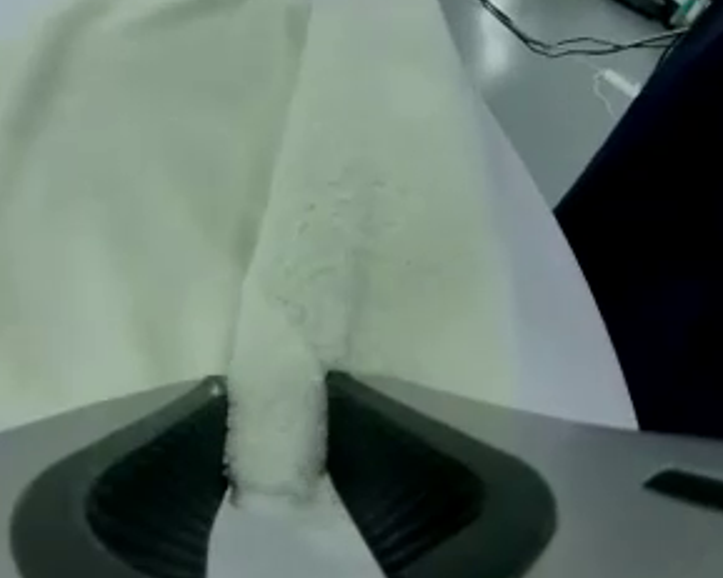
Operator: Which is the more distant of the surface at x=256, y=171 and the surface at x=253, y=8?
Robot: The surface at x=253, y=8
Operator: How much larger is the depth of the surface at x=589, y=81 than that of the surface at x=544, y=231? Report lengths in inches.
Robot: 62.0 in
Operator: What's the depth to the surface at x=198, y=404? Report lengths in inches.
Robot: 3.4 in
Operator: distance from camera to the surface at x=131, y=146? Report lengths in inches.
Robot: 5.6 in
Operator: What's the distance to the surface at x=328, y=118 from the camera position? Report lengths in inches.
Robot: 5.2 in
